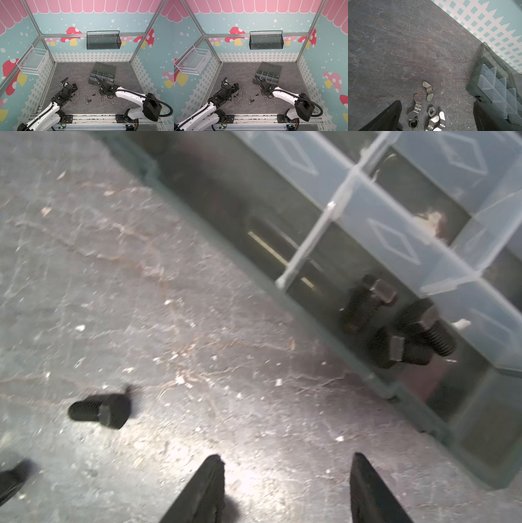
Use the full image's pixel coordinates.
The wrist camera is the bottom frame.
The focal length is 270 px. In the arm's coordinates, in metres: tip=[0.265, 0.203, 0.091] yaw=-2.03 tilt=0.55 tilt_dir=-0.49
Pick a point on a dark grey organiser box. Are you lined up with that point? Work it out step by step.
Dark grey organiser box: pixel (483, 448)
Where the gripper would land: (281, 413)
Error right in the picture ≈ 0.114 m
Error up in the picture ≈ -0.013 m
Picture right, in the arm's axes = (cos(yaw), sin(yaw)) = (cos(-2.03), sin(-2.03)) = (-0.443, -0.896)
Picture up, in the arm's axes = (-sin(yaw), cos(yaw)) = (0.896, -0.443)
Move = error right * picture right + error up * picture up = 0.114 * (-0.443, -0.896) + (-0.013) * (0.896, -0.443) = (-0.062, -0.096) m
New position = tip + move = (0.265, 0.203) + (-0.062, -0.096) = (0.203, 0.107) m
Length of the move = sqrt((-0.062)^2 + (-0.096)^2) = 0.114 m
Lined up (within 0.02 m)? 0.114 >= 0.02, so no
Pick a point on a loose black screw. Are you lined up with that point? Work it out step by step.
Loose black screw: pixel (100, 411)
Where the gripper would land: (281, 413)
Error right in the picture ≈ -0.105 m
Error up in the picture ≈ 0.007 m
Picture right, in the arm's axes = (cos(yaw), sin(yaw)) = (cos(-2.03), sin(-2.03)) = (-0.443, -0.896)
Picture up, in the arm's axes = (-sin(yaw), cos(yaw)) = (0.896, -0.443)
Move = error right * picture right + error up * picture up = -0.105 * (-0.443, -0.896) + 0.007 * (0.896, -0.443) = (0.053, 0.091) m
New position = tip + move = (0.265, 0.203) + (0.053, 0.091) = (0.318, 0.294) m
Length of the move = sqrt(0.053^2 + 0.091^2) = 0.105 m
Lined up (within 0.02 m)? 0.105 >= 0.02, so no
